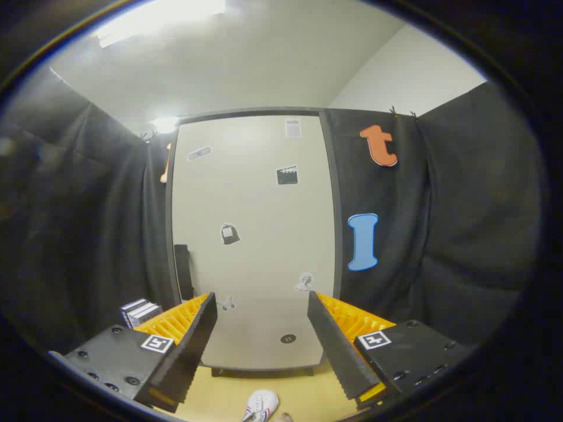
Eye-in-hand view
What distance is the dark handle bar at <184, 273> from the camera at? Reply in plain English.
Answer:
It's roughly 0.393 metres from the lens.
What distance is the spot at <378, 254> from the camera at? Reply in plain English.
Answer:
It's roughly 0.860 metres from the lens.
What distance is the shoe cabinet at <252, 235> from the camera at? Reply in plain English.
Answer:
It's roughly 0.435 metres from the lens.
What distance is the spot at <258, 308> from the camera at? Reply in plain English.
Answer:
It's roughly 0.419 metres from the lens.
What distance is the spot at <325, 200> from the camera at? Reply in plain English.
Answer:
It's roughly 0.463 metres from the lens.
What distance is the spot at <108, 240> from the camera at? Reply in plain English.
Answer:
It's roughly 0.652 metres from the lens.
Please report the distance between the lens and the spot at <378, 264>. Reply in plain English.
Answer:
The spot at <378, 264> sits about 0.855 metres away.
